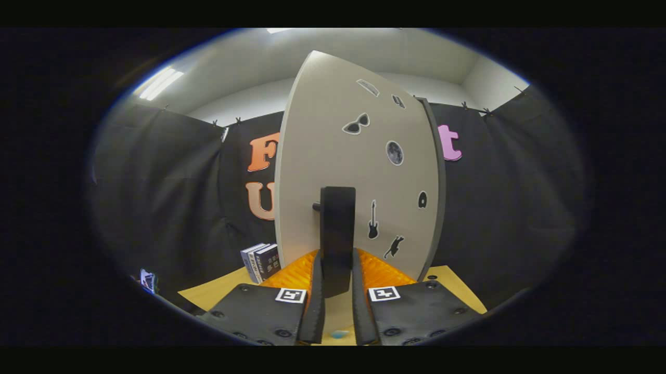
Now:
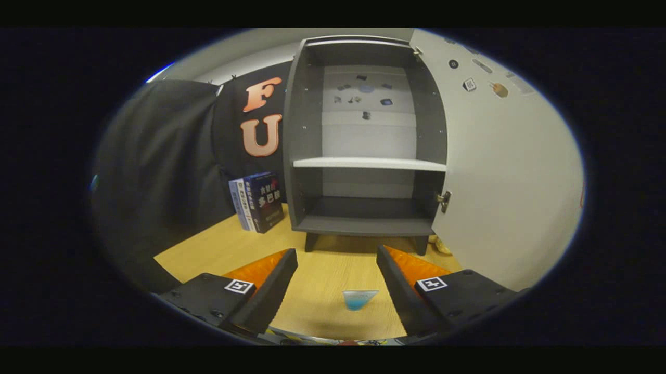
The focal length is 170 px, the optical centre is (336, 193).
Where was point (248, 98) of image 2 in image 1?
[252, 155]
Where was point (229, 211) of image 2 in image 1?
[236, 263]
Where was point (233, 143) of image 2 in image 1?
[238, 197]
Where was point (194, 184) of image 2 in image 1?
[202, 232]
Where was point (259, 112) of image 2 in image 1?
[263, 175]
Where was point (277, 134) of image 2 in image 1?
[280, 200]
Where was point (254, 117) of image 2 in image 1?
[258, 179]
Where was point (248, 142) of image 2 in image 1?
[254, 204]
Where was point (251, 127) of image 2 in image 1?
[255, 189]
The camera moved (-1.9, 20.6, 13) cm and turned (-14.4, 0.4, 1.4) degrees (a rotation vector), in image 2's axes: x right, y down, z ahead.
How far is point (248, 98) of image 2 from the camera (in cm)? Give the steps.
Same point in image 1: (252, 155)
Lens distortion: too large to triangulate
Depth ≈ 90.0 cm
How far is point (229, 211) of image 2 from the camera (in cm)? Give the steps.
Same point in image 1: (236, 263)
Lens distortion: too large to triangulate
Depth ≈ 114.3 cm
